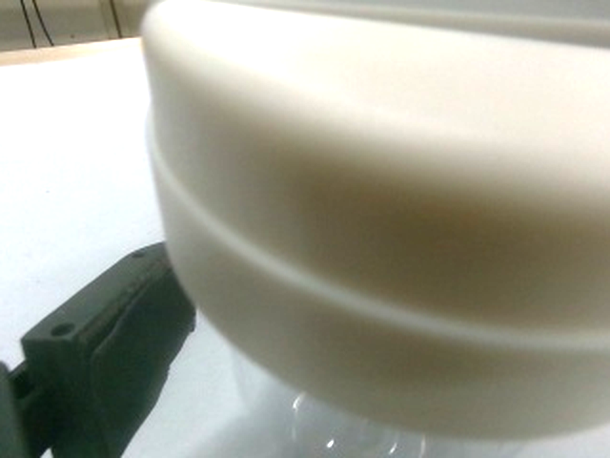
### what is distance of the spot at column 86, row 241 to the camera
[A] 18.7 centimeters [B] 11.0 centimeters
A

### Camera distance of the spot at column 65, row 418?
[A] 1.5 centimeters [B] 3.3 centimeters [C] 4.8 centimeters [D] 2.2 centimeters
C

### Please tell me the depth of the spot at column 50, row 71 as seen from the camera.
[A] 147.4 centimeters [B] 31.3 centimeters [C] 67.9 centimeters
B

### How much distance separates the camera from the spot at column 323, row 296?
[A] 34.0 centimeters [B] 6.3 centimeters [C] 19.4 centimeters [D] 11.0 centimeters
B

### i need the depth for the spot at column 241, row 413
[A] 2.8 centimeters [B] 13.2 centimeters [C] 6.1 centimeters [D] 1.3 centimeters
B

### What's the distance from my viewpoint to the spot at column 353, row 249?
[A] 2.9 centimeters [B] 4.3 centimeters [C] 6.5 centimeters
C

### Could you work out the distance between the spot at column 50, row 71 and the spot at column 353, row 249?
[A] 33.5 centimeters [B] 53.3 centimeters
A

